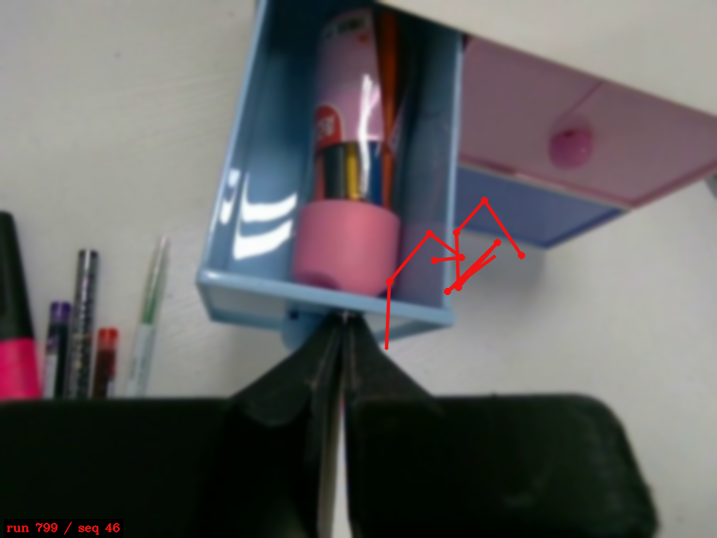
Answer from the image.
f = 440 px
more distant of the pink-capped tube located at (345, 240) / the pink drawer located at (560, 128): The pink drawer.
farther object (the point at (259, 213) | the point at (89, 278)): The point at (89, 278).
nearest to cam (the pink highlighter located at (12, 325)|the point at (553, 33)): The point at (553, 33).
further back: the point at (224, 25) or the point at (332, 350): The point at (224, 25).
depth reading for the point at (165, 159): 27.6 cm.
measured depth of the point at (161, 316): 25.0 cm.
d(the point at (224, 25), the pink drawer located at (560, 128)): 24.9 cm.
